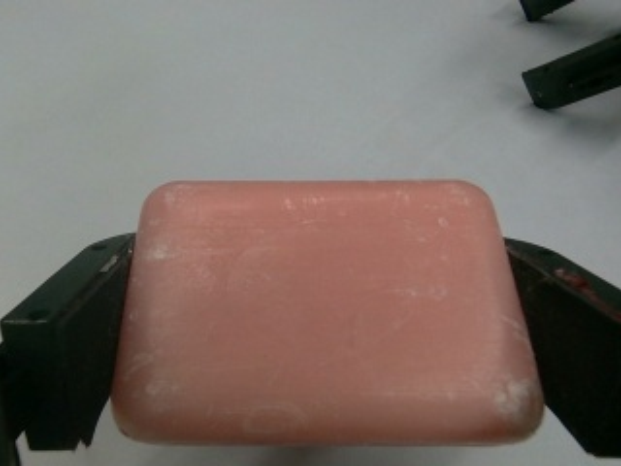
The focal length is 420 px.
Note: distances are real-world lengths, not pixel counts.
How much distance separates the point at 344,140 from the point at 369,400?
0.157 m

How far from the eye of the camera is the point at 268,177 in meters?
0.192

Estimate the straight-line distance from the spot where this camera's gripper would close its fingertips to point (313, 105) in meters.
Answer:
0.129

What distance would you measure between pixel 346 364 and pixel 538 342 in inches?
1.51

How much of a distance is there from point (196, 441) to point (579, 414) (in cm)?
6.4

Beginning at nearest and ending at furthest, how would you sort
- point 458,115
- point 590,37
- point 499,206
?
point 499,206, point 458,115, point 590,37

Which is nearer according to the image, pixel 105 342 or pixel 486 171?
pixel 105 342

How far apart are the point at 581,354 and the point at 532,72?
0.607 ft

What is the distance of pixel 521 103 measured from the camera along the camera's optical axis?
23.2 centimetres

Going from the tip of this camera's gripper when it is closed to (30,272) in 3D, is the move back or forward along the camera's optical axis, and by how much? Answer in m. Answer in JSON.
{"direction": "forward", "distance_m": 0.043}

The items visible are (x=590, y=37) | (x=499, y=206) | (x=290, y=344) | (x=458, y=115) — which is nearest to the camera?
(x=290, y=344)

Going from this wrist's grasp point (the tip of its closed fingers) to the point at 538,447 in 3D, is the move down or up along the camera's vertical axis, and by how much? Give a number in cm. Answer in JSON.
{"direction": "down", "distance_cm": 6.0}

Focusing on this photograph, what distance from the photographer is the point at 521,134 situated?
220 millimetres

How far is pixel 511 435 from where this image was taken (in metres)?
0.070

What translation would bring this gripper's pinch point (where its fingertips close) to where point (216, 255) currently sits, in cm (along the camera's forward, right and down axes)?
(-3.7, -1.6, -0.3)

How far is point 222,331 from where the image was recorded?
7.1 cm

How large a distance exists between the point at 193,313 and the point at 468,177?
0.164m

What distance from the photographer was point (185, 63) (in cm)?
23.2

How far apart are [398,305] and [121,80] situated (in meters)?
0.210

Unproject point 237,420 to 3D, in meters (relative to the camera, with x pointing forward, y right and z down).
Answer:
(0.066, -0.012, 0.030)

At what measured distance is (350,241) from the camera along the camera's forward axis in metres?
0.079

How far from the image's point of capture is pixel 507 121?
22.4cm

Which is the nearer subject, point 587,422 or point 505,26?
point 587,422

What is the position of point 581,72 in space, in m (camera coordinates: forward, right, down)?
(0.208, 0.125, -0.075)

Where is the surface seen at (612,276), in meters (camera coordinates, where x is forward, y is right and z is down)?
(0.179, 0.120, 0.018)

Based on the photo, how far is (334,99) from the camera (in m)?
0.224

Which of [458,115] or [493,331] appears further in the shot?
[458,115]
